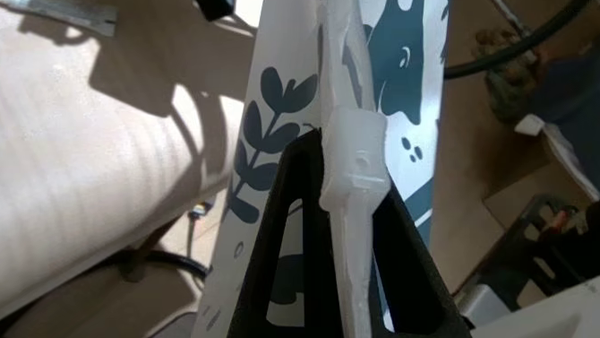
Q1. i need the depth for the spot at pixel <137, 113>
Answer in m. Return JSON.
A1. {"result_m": 0.344}

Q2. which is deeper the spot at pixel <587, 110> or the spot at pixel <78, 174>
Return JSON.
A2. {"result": "spot at pixel <587, 110>"}

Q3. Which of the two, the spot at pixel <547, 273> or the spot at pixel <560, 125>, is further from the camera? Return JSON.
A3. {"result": "spot at pixel <560, 125>"}

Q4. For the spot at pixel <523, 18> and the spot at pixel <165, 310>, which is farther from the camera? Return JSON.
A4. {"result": "spot at pixel <523, 18>"}

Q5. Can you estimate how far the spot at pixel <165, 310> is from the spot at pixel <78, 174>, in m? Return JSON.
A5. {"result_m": 0.783}

